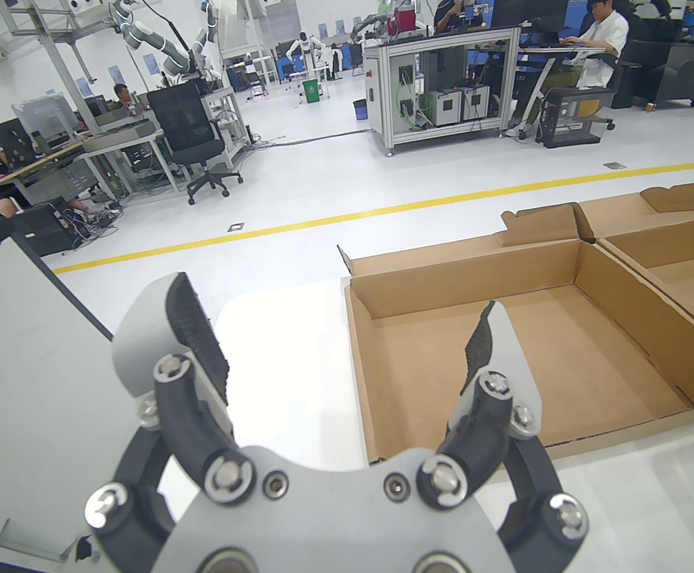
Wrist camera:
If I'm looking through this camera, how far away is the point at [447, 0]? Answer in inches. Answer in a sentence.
Relative to the camera, the point at [447, 0] sits at a depth of 102.7 inches.
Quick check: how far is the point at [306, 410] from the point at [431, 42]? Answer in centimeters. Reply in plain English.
Straight-line distance, the point at [306, 410] to the point at [431, 42]: 313.2 centimeters.
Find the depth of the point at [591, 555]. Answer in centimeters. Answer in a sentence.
The estimated depth of the point at [591, 555] from the camera is 19.2 centimeters.
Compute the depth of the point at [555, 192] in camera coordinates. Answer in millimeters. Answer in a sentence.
From the viewpoint of this photo, the point at [555, 192] is 1985 millimeters away.
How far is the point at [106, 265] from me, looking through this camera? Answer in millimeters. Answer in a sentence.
Measured from the camera, the point at [106, 265] is 2178 millimeters away.
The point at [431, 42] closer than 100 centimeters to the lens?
No.
